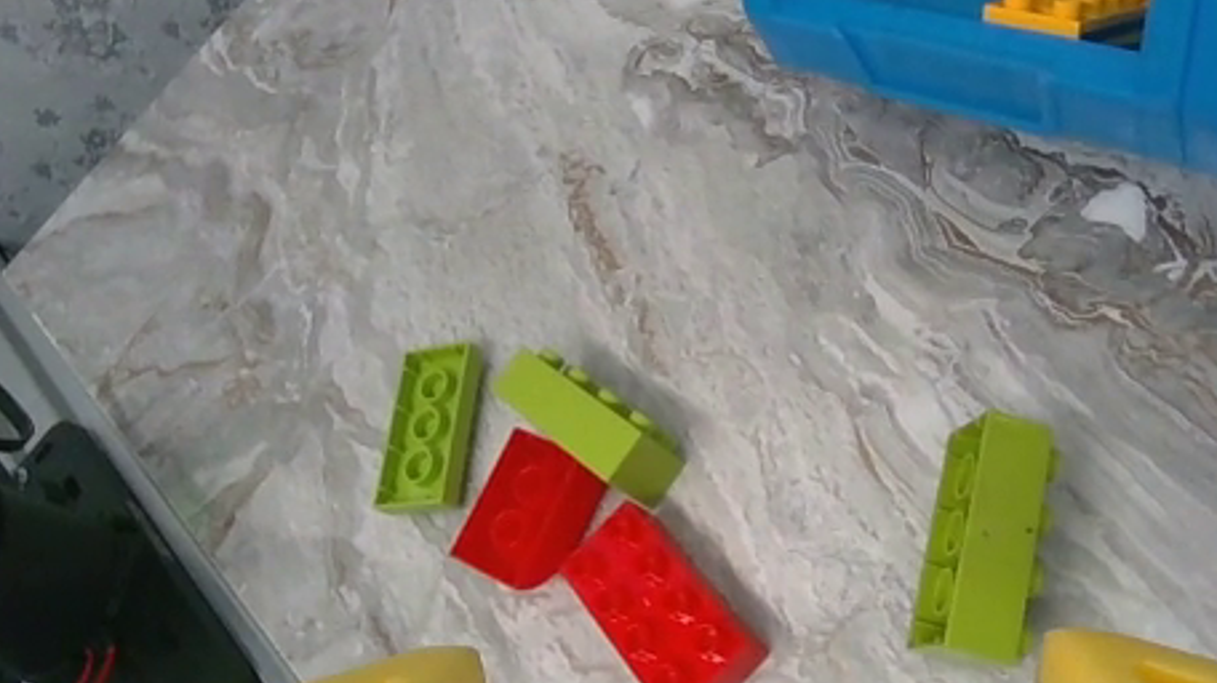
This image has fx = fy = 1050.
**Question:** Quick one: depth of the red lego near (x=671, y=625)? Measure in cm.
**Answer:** Approximately 30.7 cm.

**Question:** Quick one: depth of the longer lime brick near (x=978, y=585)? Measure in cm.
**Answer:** Approximately 26.3 cm.

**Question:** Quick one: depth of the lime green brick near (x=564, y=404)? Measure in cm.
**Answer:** Approximately 34.4 cm.

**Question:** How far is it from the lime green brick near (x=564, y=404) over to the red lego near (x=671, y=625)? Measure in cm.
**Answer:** Approximately 8.1 cm.

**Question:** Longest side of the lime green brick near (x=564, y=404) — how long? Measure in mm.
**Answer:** Approximately 70 mm.

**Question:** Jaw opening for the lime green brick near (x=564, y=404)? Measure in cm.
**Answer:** Approximately 2.3 cm.

